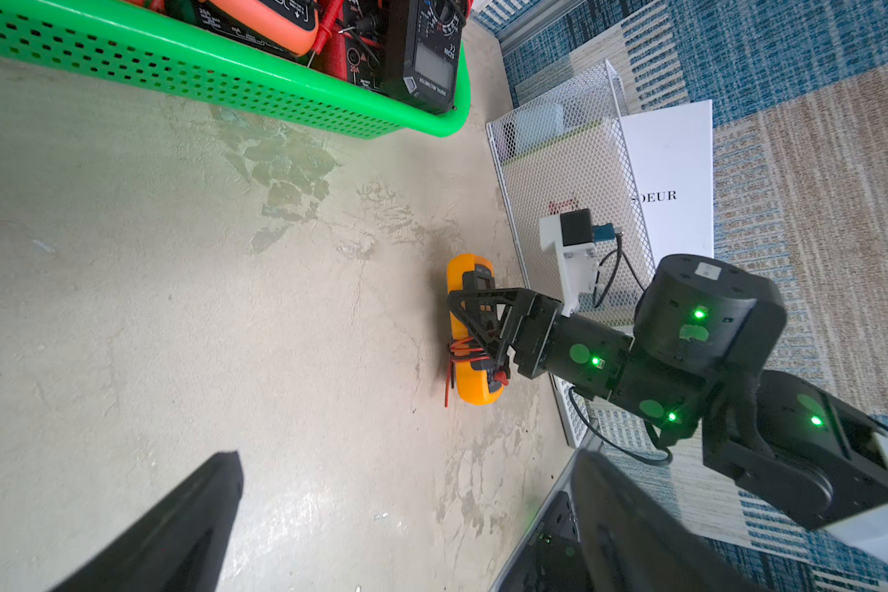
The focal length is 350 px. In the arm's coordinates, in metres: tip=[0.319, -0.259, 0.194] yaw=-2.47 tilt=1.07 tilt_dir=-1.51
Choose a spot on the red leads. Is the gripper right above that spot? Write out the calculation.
Red leads: at (465, 350)
Spot straight below the gripper: (202, 432)
Offset right in the picture: about 0.223 m
Offset up in the picture: about 0.060 m
Picture right, in the arm's axes = (cos(yaw), sin(yaw)) = (cos(-2.47), sin(-2.47)) = (-0.783, -0.622)
Picture up, in the arm's axes = (-sin(yaw), cos(yaw)) = (0.622, -0.783)
Move = offset right * picture right + offset up * picture up = 0.223 * (-0.783, -0.622) + 0.060 * (0.622, -0.783) = (-0.137, -0.186) m
New position = tip + move = (0.319, -0.259) + (-0.137, -0.186) = (0.182, -0.445) m
Length of the move = sqrt((-0.137)^2 + (-0.186)^2) = 0.231 m
Lined up (within 0.02 m)? 0.231 >= 0.02, so no
